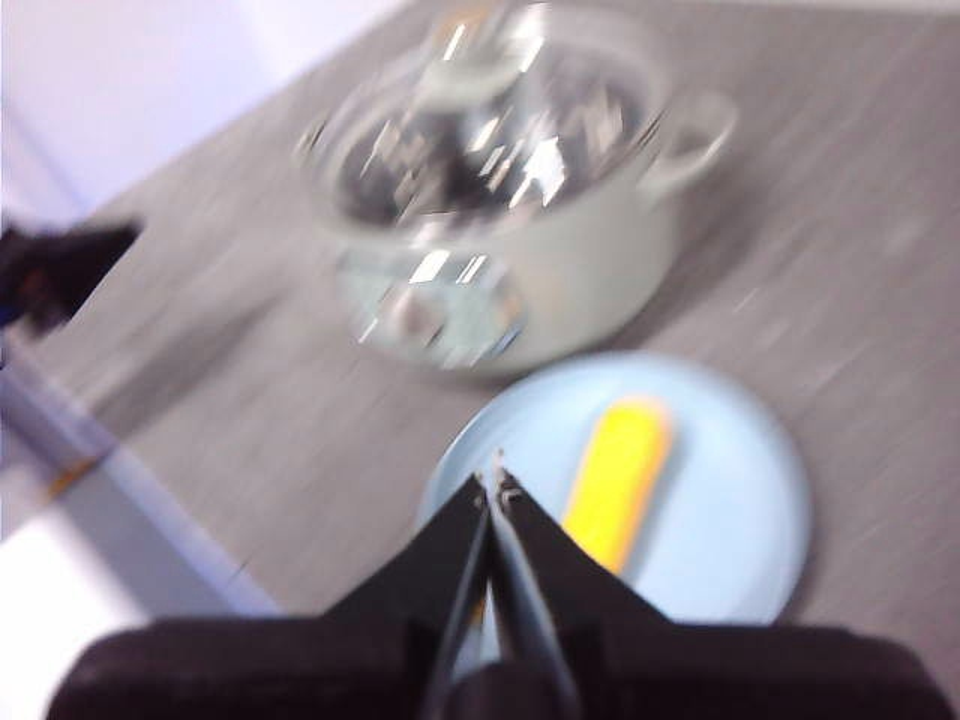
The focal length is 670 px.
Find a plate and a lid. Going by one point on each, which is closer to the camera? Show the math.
Plate: pixel (717, 554), depth: about 35.0 cm
Lid: pixel (452, 158), depth: about 53.4 cm
Depths: 35.0 < 53.4
Closer to the camera: plate
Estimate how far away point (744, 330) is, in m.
0.450
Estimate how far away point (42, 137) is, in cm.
125.1
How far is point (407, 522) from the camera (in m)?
0.411
